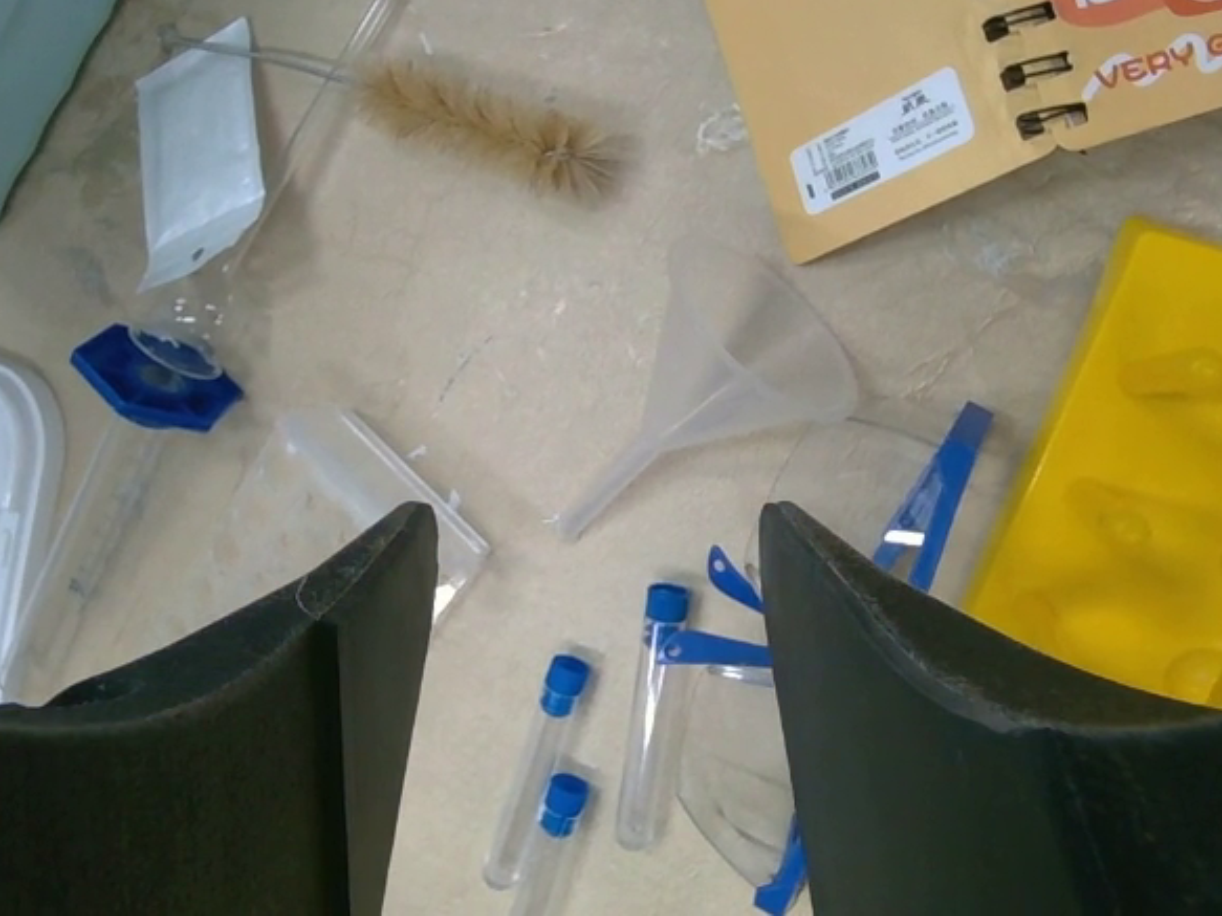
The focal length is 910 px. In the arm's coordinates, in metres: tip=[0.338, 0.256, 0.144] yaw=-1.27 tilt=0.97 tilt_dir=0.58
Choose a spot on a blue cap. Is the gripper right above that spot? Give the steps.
Blue cap: at (566, 673)
Going straight down, the gripper lands at: (768, 487)
Gap right in the image ~ -0.062 m
Gap up in the image ~ -0.059 m
Image right, in the arm's axes = (cos(yaw), sin(yaw)) = (cos(-1.27), sin(-1.27)) = (0.296, -0.955)
Image up, in the arm's axes = (-sin(yaw), cos(yaw)) = (0.955, 0.296)
Move = gap right * image right + gap up * image up = -0.062 * (0.296, -0.955) + (-0.059) * (0.955, 0.296) = (-0.075, 0.042) m
New position = tip + move = (0.338, 0.256) + (-0.075, 0.042) = (0.263, 0.298) m
Distance to move = sqrt((-0.075)**2 + 0.042**2) = 0.086 m
Lined up (within 0.02 m)? 0.086 >= 0.02, so no
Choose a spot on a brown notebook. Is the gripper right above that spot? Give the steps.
Brown notebook: at (950, 45)
Going straight down, the gripper lands at: (768, 487)
Gap right in the image ~ 0.054 m
Gap up in the image ~ 0.112 m
Image right, in the arm's axes = (cos(yaw), sin(yaw)) = (cos(-1.27), sin(-1.27)) = (0.296, -0.955)
Image up, in the arm's axes = (-sin(yaw), cos(yaw)) = (0.955, 0.296)
Move = gap right * image right + gap up * image up = 0.054 * (0.296, -0.955) + 0.112 * (0.955, 0.296) = (0.123, -0.018) m
New position = tip + move = (0.338, 0.256) + (0.123, -0.018) = (0.461, 0.238) m
Distance to move = sqrt(0.123**2 + (-0.018)**2) = 0.124 m
Lined up (within 0.02 m)? 0.124 >= 0.02, so no
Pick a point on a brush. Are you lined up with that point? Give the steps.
Brush: at (424, 103)
Going straight down, the gripper lands at: (768, 487)
Gap right in the image ~ -0.116 m
Gap up in the image ~ 0.129 m
Image right, in the arm's axes = (cos(yaw), sin(yaw)) = (cos(-1.27), sin(-1.27)) = (0.296, -0.955)
Image up, in the arm's axes = (-sin(yaw), cos(yaw)) = (0.955, 0.296)
Move = gap right * image right + gap up * image up = -0.116 * (0.296, -0.955) + 0.129 * (0.955, 0.296) = (0.089, 0.149) m
New position = tip + move = (0.338, 0.256) + (0.089, 0.149) = (0.427, 0.405) m
Distance to move = sqrt(0.089**2 + 0.149**2) = 0.174 m
Lined up (within 0.02 m)? 0.174 >= 0.02, so no
